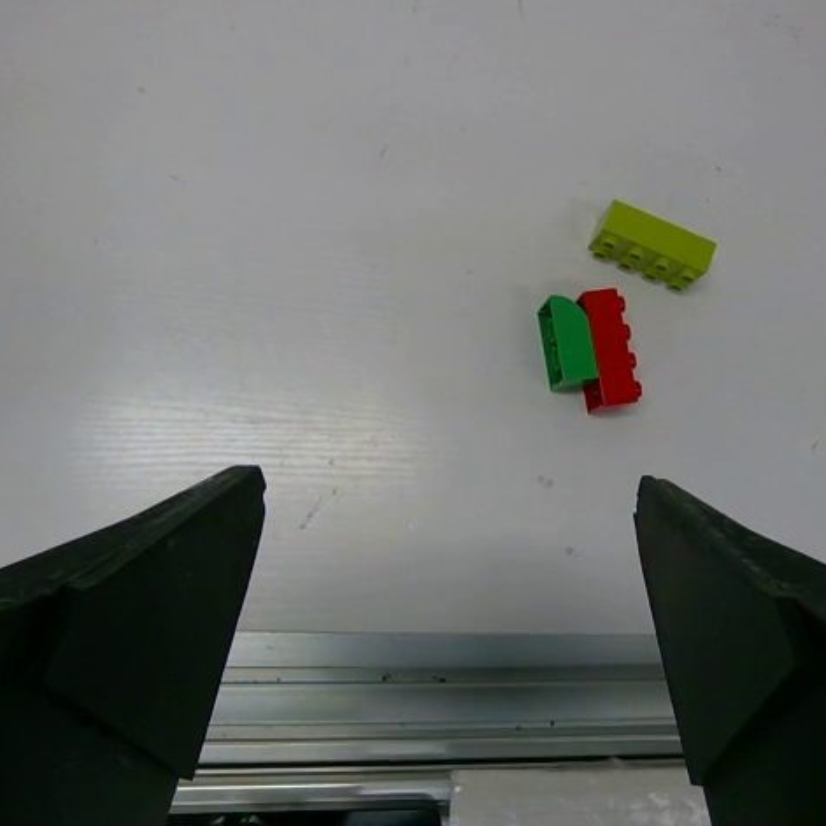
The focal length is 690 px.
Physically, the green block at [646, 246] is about 6.5 cm in length.
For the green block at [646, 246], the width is 3.2 cm.
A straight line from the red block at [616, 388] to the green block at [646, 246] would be 8.2 cm long.
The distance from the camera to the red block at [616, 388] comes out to 36.2 cm.
